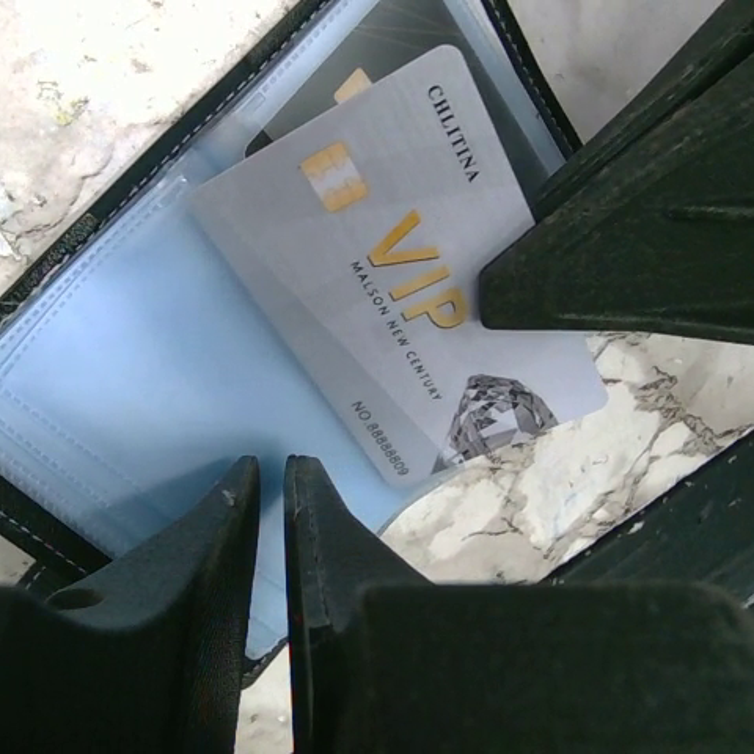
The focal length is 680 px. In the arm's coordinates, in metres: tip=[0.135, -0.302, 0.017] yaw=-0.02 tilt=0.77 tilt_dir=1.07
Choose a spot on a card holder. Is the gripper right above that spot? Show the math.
Card holder: pixel (120, 380)
Spot straight below the gripper: (255, 457)
Offset right in the picture ≈ -0.030 m
Offset up in the picture ≈ 0.021 m
Picture right, in the arm's axes = (cos(yaw), sin(yaw)) = (cos(-0.02), sin(-0.02)) = (1.000, -0.020)
Picture up, in the arm's axes = (-sin(yaw), cos(yaw)) = (0.020, 1.000)
Move = offset right × picture right + offset up × picture up = -0.030 × (1.000, -0.020) + 0.021 × (0.020, 1.000) = (-0.030, 0.022) m
Target = tip + move = (0.135, -0.302) + (-0.030, 0.022) = (0.105, -0.280) m
Length of the move = √((-0.030)² + 0.022²) = 0.037 m
Lined up (within 0.02 m)? 0.037 ≥ 0.02, so no
